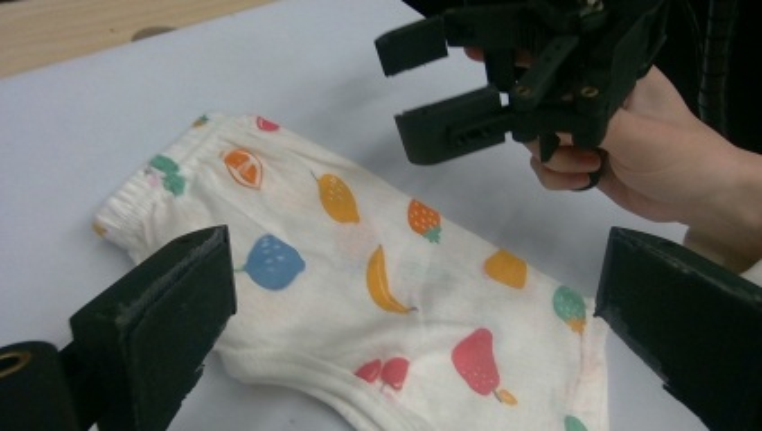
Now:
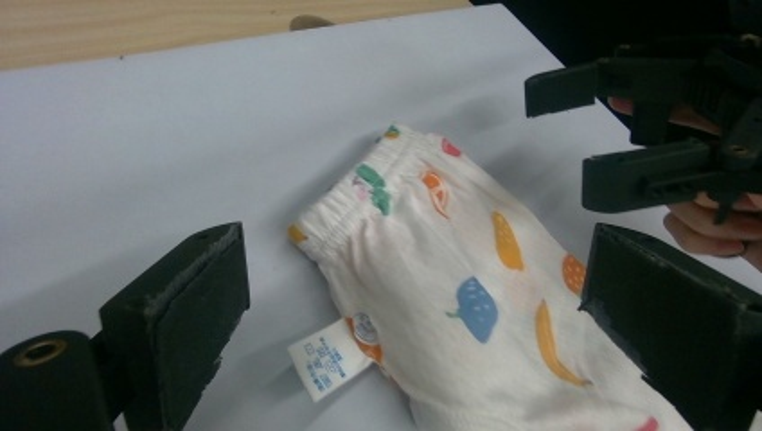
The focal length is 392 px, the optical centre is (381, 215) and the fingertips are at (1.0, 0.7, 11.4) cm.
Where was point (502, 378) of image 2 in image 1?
[306, 317]
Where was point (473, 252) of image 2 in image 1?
[296, 214]
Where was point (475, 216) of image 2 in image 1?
[295, 181]
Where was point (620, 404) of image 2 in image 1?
[440, 322]
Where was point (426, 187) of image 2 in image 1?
[226, 164]
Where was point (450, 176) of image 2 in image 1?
[262, 150]
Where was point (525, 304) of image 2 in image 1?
[360, 252]
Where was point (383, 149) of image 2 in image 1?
[186, 138]
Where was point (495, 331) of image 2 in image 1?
[299, 279]
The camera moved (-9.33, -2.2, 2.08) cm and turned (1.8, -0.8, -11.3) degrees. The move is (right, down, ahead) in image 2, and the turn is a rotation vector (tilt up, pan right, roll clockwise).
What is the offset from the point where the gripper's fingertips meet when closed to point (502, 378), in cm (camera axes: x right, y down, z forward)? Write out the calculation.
Same point in image 1: (306, 317)
Lens distortion: small
Corrected for the turn = (306, 317) rotated by (-1.8, 0.8, 11.3) degrees = (291, 314)
Parallax in x = 291 - 502 = -211 px
Pixels from centre = 291 - 381 = -90 px
Depth = (focal length * move right - pixels from centre * move ahead) / parallax = (392 * (-9.33) - (-90) * 2.08) / (-211) = (-3657.36 - (-187.2)) / (-211) = -3470.16 / (-211) = 16.4 cm
Right of the camera = (x - centre x) * depth / focal length = (502 - 381) * 16.4 / 392 = 5.1 cm
Down from the camera = (y - centre y) * depth / focal length = (378 - 215) * 16.4 / 392 = 6.8 cm
From the fingertips = (right, down, depth) - fingertips = (5.1, 6.8, 16.4) - (1.0, 0.7, 11.4) = (4.1, 6.1, 5.0) cm
Between the fingers? no
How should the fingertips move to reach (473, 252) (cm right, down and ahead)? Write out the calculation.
Same point in image 1: (296, 214)
Lens distortion: small
Corrected for the turn = (296, 214) rotated by (-1.8, 0.8, 11.3) degrees = (302, 210)
Parallax in x = 302 - 473 = -171 px
Pixels from centre = 302 - 381 = -79 px
Depth = (focal length * move right - pixels from centre * move ahead) / parallax = (392 * (-9.33) - (-79) * 2.08) / (-171) = (-3657.36 - (-164.32)) / (-171) = -3493.04 / (-171) = 20.4 cm
Right of the camera = (x - centre x) * depth / focal length = (473 - 381) * 20.4 / 392 = 4.8 cm
Down from the camera = (y - centre y) * depth / focal length = (252 - 215) * 20.4 / 392 = 1.9 cm
From the fingertips = (right, down, depth) - fingertips = (4.8, 1.9, 20.4) - (1.0, 0.7, 11.4) = (3.8, 1.2, 9.0) cm
Between the fingers? no
